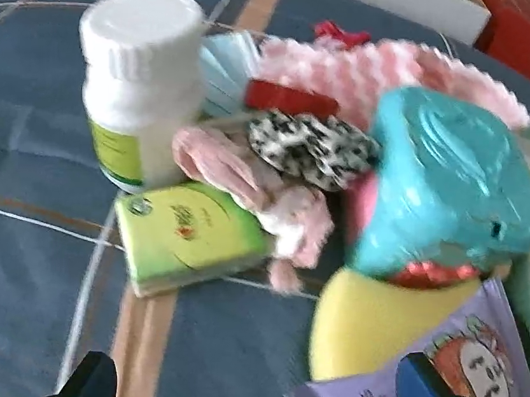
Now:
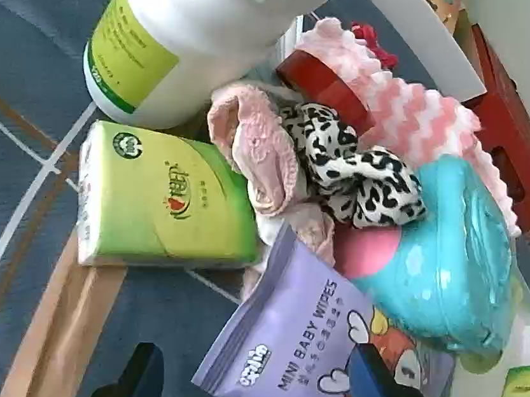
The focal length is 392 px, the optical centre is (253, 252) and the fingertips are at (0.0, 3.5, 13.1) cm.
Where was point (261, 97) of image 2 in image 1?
[196, 133]
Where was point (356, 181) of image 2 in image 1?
[304, 152]
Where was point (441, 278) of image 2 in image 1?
[406, 192]
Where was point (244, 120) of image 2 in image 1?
[192, 154]
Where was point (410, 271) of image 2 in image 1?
[384, 200]
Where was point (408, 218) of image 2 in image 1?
[361, 158]
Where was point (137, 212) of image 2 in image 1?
[158, 248]
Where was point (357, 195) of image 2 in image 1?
[315, 162]
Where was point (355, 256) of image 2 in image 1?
[358, 212]
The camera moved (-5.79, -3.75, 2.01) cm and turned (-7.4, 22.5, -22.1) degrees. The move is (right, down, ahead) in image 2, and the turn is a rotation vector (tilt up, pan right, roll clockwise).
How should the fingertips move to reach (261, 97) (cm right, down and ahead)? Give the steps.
In image 1: (196, 133)
Lens distortion: small
With the camera's turn undone = (196, 133) rotated by (7.4, -22.5, 22.1) degrees = (89, 8)
Shift in x = 89 − 261 = -172 px
Pixels from centre = 89 − 253 = -164 px
Depth = (focal length × move right − pixels from centre × move ahead) ÷ shift = (392 × (-5.79) − (-164) × 2.01) ÷ (-172) = (-2269.68 − (-329.64)) ÷ (-172) = -1940.04 ÷ (-172) = 11.3 cm
Right of the camera ≈ 0.2 cm
Down from the camera ≈ -4.7 cm
From the fingertips = (right, down, depth) − fingertips = (0.2, -4.7, 11.3) − (0.0, 3.5, 13.1) = (0.2, -8.2, -1.8) cm
Would closing now pinch that exact spot? no
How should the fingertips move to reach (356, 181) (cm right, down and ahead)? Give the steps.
In image 1: (304, 152)
Lens distortion: small
With the camera's turn undone = (304, 152) rotated by (7.4, -22.5, 22.1) degrees = (197, 94)
Shift in x = 197 − 356 = -159 px
Pixels from centre = 197 − 253 = -56 px
Depth = (focal length × move right − pixels from centre × move ahead) ÷ shift = (392 × (-5.79) − (-56) × 2.01) ÷ (-159) = (-2269.68 − (-112.56)) ÷ (-159) = -2157.12 ÷ (-159) = 13.6 cm
Right of the camera = (x − centre x) × depth ÷ focal length = (356 − 253) × 13.6 ÷ 392 = 3.6 cm
Down from the camera = (y − centre y) × depth ÷ focal length = (181 − 252) × 13.6 ÷ 392 = -2.5 cm
From the fingertips = (right, down, depth) − fingertips = (3.6, -2.5, 13.6) − (0.0, 3.5, 13.1) = (3.6, -6.0, 0.5) cm
Would closing now pinch that exact spot? no
